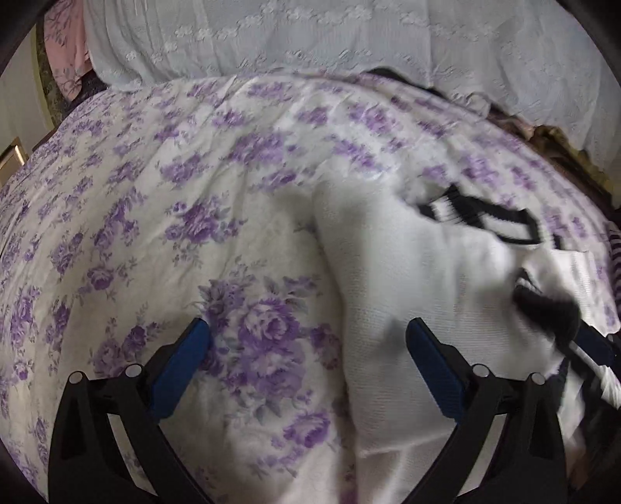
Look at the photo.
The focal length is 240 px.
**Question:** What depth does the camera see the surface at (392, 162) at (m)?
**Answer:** 0.225 m

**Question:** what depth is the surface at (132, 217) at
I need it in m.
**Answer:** 0.148 m

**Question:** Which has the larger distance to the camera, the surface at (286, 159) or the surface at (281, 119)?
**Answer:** the surface at (281, 119)

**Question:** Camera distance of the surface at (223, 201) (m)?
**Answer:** 0.158 m

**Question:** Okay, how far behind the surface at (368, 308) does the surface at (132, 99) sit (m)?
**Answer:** 0.260 m

